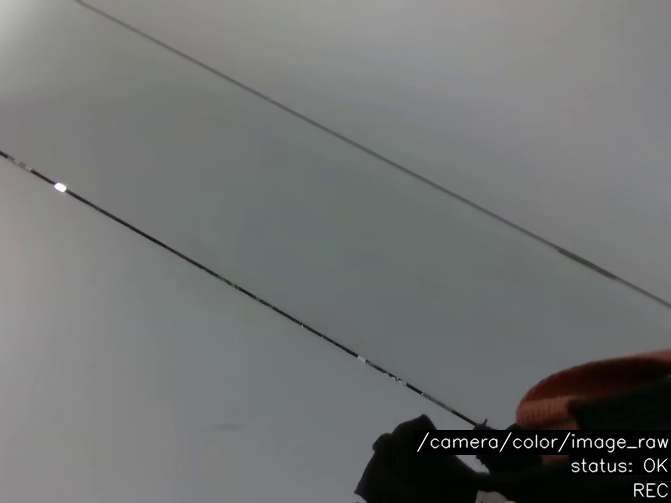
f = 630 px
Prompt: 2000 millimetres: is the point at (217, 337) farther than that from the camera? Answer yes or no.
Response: No.

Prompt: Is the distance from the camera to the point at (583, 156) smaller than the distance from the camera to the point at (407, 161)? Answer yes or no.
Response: Yes.

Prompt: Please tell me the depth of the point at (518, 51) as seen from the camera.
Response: Roughly 443 millimetres.

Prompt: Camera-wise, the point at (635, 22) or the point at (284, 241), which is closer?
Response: The point at (635, 22).

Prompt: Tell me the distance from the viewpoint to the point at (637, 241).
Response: Roughly 520 millimetres.

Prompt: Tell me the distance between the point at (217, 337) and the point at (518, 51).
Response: Roughly 576 millimetres.

